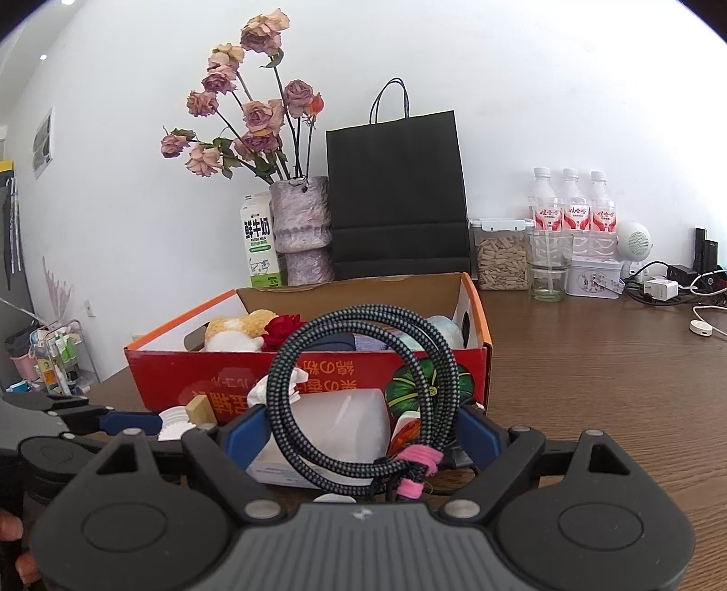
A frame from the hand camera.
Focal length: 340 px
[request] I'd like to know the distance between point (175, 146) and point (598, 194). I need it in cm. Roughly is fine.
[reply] 88 centimetres or so.
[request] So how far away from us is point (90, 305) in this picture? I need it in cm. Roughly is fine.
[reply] Approximately 122 centimetres.
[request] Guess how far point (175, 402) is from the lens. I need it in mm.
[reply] The depth is 273 millimetres.
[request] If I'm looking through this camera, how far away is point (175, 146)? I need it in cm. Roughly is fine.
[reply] The camera is 62 centimetres from point (175, 146).
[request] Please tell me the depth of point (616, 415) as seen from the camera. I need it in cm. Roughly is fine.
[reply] Roughly 20 centimetres.
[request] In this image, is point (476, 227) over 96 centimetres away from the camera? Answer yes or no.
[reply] No
